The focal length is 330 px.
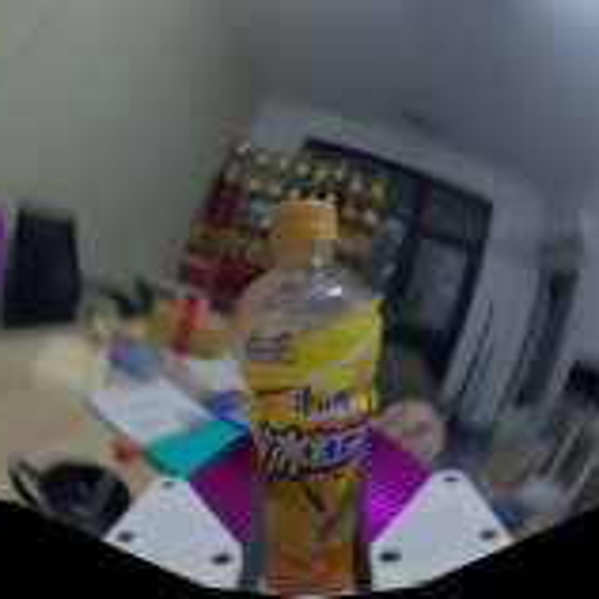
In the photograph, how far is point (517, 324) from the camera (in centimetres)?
330.1

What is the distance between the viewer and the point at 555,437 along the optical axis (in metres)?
2.000

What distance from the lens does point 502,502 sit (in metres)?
1.291

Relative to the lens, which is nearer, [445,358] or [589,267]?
[589,267]

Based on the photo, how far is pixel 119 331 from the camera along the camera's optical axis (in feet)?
2.528

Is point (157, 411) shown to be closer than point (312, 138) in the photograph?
Yes

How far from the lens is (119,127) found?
67.61 inches

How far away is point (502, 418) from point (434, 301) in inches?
67.12

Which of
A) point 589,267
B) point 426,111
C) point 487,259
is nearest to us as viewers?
point 589,267

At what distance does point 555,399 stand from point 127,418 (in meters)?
3.216

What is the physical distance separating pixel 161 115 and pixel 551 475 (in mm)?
3857

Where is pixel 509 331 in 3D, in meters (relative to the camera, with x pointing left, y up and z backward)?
(-2.455, -0.381, -3.313)

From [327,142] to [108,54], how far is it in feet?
8.830

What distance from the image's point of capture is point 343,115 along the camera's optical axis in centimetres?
335.4

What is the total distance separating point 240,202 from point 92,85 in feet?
7.001

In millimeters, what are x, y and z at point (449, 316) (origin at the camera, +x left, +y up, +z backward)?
(-1651, -190, -3412)

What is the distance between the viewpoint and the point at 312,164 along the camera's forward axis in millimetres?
3378

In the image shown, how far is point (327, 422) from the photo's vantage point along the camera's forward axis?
0.103 metres

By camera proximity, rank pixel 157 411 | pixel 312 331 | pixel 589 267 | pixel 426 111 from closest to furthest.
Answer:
1. pixel 312 331
2. pixel 157 411
3. pixel 589 267
4. pixel 426 111

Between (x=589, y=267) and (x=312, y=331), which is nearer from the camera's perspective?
(x=312, y=331)

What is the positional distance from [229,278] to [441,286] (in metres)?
2.279

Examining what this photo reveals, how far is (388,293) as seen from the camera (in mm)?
3471

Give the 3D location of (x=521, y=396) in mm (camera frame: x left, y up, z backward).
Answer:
(-2605, -1151, -3152)
